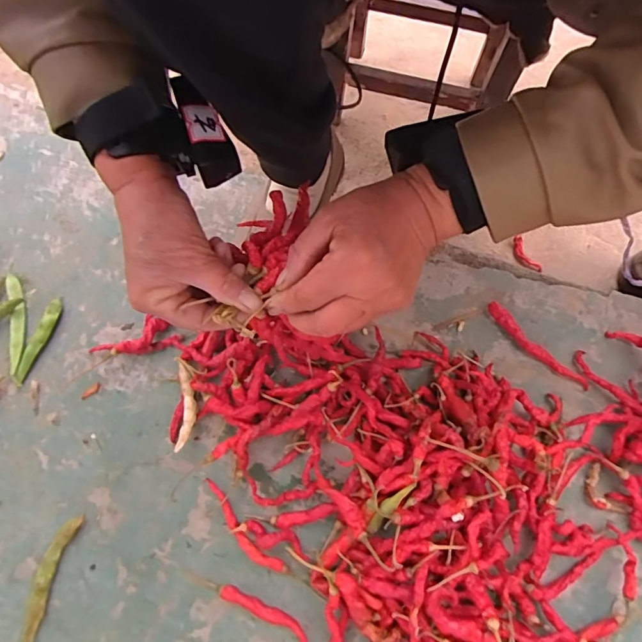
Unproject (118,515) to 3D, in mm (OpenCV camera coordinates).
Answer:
(-189, 181, 421)

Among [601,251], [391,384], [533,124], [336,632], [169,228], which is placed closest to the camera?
[533,124]

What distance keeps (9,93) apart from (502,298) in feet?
2.37

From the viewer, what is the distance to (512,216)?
270 mm

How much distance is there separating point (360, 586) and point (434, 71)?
77.8cm

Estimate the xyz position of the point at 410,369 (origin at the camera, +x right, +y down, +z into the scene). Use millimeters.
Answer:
(92, 50, 465)

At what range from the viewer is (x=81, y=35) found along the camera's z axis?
25.3 centimetres

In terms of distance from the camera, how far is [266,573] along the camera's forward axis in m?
0.40

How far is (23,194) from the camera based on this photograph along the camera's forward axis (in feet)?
1.81

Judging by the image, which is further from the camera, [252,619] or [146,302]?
[252,619]

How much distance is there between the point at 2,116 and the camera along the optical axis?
1.939 ft

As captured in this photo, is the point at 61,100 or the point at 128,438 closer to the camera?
the point at 61,100

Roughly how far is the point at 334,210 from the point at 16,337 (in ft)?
1.32

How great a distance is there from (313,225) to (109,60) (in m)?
0.15

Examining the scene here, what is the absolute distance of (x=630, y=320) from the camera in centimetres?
47.1

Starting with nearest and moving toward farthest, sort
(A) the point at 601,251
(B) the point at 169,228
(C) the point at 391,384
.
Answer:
1. (B) the point at 169,228
2. (C) the point at 391,384
3. (A) the point at 601,251

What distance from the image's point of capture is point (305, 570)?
1.301 ft

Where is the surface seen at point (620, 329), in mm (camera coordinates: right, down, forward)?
(309, 9, 467)

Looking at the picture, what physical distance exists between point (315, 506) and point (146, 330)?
0.24 meters

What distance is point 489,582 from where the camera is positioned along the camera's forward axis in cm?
36.5

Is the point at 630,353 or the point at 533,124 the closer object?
the point at 533,124

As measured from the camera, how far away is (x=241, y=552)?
0.41 m

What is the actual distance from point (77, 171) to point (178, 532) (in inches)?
17.23
